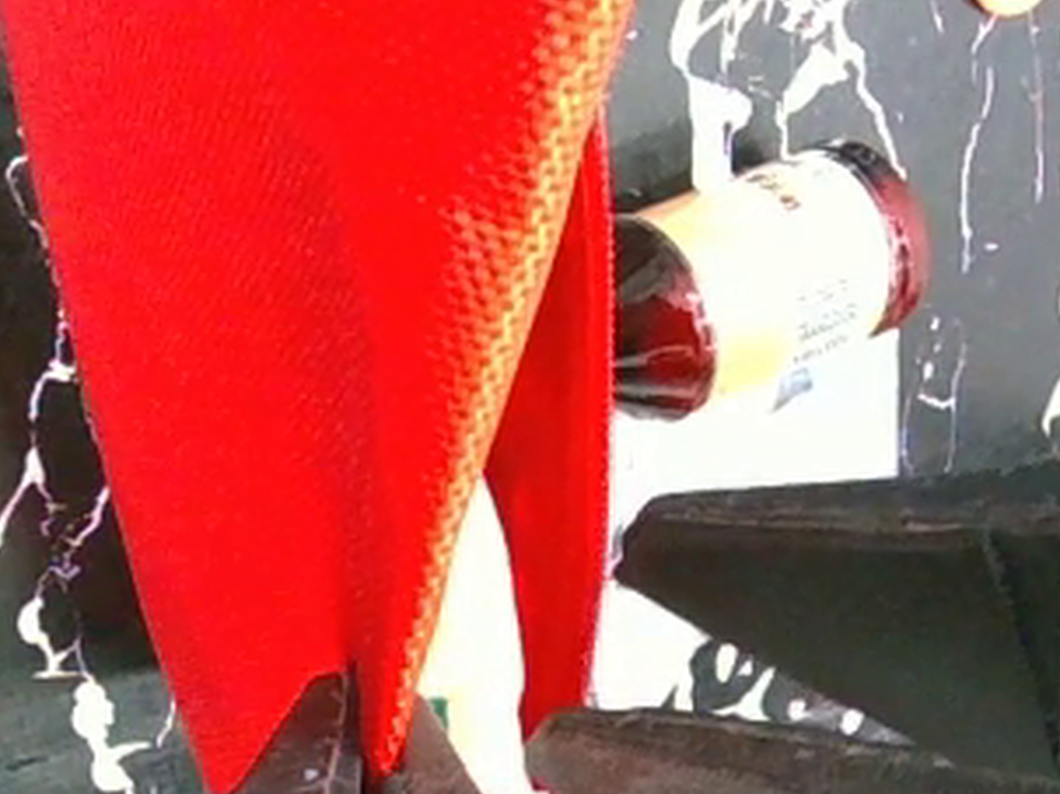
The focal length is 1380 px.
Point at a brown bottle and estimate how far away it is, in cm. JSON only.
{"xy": [750, 278], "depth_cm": 27.0}
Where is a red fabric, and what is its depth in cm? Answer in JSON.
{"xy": [316, 19], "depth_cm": 11.2}
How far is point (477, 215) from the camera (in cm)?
10.0
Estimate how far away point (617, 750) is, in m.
0.15
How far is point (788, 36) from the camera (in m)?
0.30
